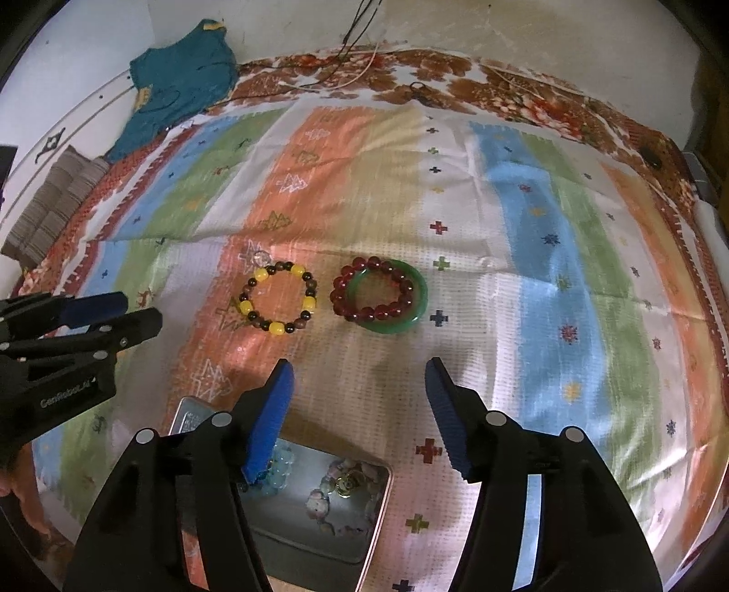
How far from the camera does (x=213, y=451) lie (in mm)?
61

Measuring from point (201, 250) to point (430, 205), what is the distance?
0.268m

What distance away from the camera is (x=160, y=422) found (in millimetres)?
182

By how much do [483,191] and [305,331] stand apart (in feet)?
0.923

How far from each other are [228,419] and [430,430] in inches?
6.22

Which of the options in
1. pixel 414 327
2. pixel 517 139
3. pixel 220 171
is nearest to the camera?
pixel 414 327

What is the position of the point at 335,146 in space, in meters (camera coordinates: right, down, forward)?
(-0.044, -0.234, 0.386)

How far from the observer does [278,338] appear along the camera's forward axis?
240 mm

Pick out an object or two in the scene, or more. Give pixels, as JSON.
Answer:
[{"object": "green bangle", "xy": [416, 296]}, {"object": "small clear ring", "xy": [259, 257]}]

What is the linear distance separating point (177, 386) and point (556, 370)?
1.129ft

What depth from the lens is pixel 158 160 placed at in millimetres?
432

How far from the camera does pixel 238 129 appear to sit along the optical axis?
449 mm

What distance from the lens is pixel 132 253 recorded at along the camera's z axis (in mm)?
288

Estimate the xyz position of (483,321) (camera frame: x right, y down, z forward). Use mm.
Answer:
(105, 21, 230)

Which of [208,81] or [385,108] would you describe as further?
[208,81]

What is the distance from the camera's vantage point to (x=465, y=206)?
307 mm

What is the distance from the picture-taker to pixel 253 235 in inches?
11.37

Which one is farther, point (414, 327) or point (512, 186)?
point (512, 186)
